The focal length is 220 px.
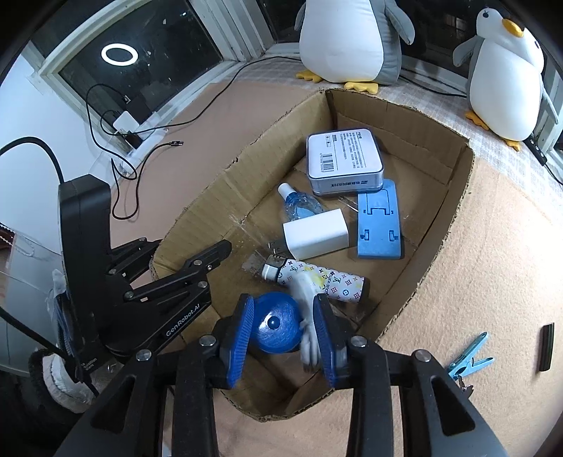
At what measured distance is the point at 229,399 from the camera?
0.103m

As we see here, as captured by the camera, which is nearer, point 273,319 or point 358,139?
point 273,319

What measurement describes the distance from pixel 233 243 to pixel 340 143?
0.480ft

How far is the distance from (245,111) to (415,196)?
30.0 centimetres

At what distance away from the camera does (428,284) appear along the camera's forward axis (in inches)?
6.01

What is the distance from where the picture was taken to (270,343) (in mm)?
148

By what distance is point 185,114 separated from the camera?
1.311 ft

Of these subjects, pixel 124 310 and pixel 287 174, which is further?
pixel 287 174

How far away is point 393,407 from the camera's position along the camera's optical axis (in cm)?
12.3

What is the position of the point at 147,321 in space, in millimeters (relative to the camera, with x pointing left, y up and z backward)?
(83, -47, -108)

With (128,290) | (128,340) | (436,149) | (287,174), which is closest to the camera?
(128,340)

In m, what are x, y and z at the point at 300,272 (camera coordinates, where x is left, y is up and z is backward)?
(-0.014, -0.022, -0.165)

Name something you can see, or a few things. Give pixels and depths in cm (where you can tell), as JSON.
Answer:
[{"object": "blue disc", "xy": [276, 323], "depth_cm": 15.2}, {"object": "white cable", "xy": [305, 309]}]

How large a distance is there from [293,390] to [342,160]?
0.662ft

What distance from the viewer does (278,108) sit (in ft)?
0.968

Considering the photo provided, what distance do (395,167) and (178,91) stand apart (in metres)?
0.566

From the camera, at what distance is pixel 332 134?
0.197m

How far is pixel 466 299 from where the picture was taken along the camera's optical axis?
0.135m
